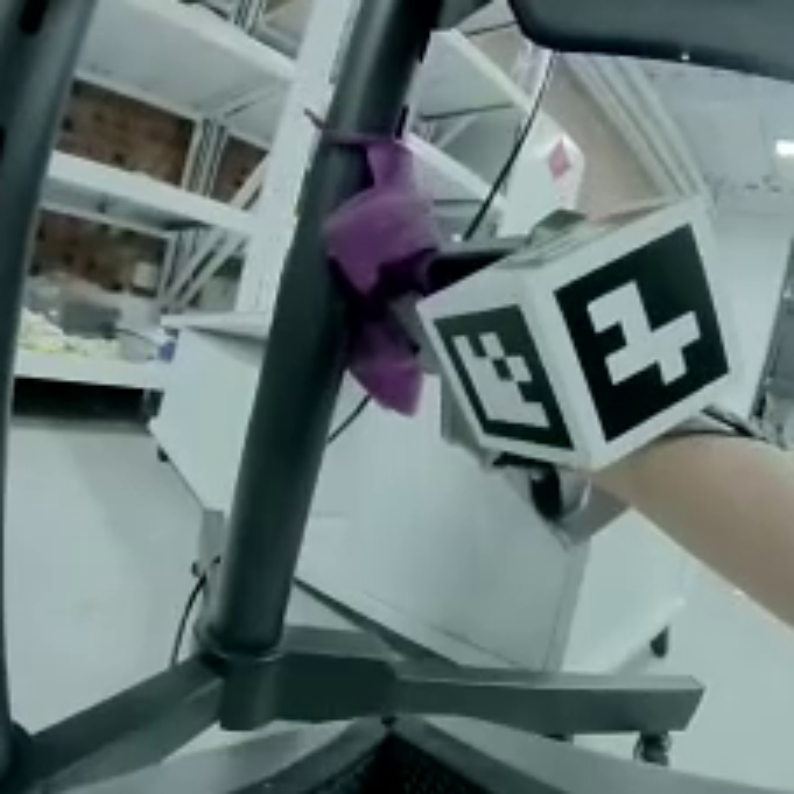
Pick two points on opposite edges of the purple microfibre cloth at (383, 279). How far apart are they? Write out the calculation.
Real size ≈ 15.3 cm
Opposite edges: (379, 136), (388, 409)
Size in pixels = √((388 − 379)² + (409 − 136)²) = 273 px
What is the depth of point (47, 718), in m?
0.37
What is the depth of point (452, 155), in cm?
207.8
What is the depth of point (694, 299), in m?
0.14
